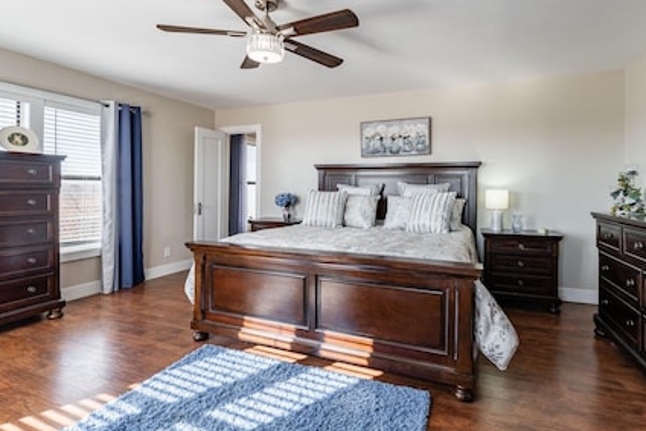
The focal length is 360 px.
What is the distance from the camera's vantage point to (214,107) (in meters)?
5.54

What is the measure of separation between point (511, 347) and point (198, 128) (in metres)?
4.49

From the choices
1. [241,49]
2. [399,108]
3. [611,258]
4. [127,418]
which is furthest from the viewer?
[399,108]

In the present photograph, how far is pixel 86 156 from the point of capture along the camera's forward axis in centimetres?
422

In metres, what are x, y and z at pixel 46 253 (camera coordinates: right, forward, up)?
(-2.40, 3.50, -0.31)

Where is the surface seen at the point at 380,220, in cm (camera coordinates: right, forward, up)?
(72, 425, -3)

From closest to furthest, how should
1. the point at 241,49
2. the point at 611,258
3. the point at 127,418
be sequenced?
the point at 127,418 → the point at 611,258 → the point at 241,49

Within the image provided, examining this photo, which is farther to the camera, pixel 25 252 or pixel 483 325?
pixel 25 252

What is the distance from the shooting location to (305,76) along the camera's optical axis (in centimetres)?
390

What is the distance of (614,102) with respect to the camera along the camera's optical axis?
10.7 ft

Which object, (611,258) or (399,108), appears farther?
(399,108)

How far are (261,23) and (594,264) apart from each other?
384 centimetres

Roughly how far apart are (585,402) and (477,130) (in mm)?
2878

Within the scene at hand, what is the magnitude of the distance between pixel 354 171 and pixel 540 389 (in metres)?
3.06

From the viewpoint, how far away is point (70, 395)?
225 centimetres

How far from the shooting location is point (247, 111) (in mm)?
5477

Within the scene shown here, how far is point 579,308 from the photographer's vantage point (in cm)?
337

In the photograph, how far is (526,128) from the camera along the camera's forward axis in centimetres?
365

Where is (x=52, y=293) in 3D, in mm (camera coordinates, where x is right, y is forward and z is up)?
(-2367, 3545, -665)

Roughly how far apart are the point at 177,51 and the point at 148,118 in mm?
1778

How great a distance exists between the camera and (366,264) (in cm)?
228

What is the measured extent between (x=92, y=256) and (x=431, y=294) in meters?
3.86

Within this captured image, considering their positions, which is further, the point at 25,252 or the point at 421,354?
the point at 25,252
